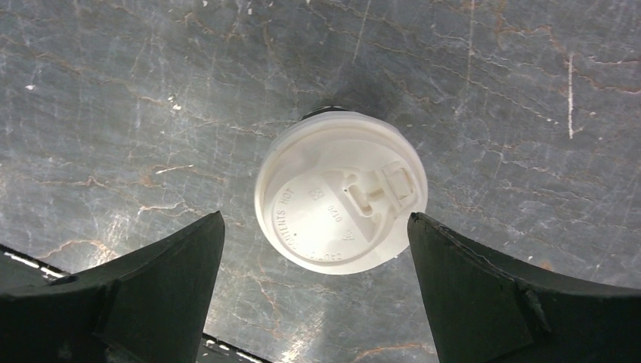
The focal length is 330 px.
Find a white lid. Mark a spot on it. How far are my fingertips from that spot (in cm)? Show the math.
Where the fingertips would meet: pixel (315, 219), depth ~ 15.0 cm
White lid: pixel (341, 184), depth ~ 15.4 cm
Ahead = object depth - fingertip depth = 15.4 - 15.0 = 0.4 cm
Right of the fingertips ~ 1.2 cm
Down from the fingertips ~ -1.6 cm
Straight-line distance = sqrt(ahead**2 + right**2 + down**2) = sqrt(0.4**2 + 1.2**2 + (-1.6)**2) = 2.0 cm
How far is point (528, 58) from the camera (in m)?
0.245
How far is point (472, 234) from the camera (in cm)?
30.8
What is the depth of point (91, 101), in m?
0.253
